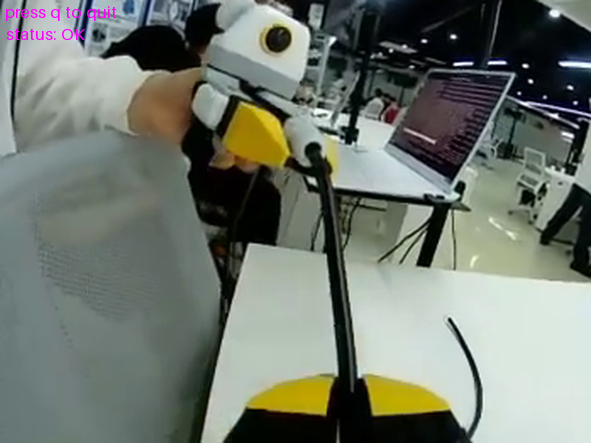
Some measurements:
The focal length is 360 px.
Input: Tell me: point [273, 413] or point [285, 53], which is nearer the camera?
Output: point [273, 413]
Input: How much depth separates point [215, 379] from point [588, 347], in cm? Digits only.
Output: 9.4
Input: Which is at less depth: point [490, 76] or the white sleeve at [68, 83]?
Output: white sleeve at [68, 83]
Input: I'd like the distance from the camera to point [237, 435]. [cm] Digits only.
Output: 7.2
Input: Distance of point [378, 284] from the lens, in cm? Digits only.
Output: 54.9
